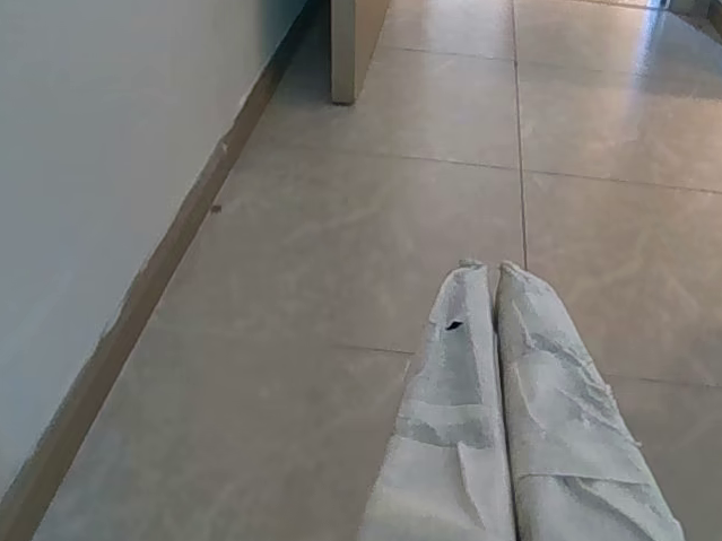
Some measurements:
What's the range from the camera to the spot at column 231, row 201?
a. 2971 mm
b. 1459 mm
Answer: b. 1459 mm
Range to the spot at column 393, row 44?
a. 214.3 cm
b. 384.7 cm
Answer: a. 214.3 cm
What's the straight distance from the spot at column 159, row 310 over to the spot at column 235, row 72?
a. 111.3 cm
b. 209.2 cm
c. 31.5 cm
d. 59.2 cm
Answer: d. 59.2 cm
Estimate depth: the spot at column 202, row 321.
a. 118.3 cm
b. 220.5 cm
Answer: a. 118.3 cm
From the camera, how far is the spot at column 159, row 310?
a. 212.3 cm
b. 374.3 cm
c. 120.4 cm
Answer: c. 120.4 cm
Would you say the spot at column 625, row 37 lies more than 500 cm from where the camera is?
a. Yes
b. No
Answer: b. No
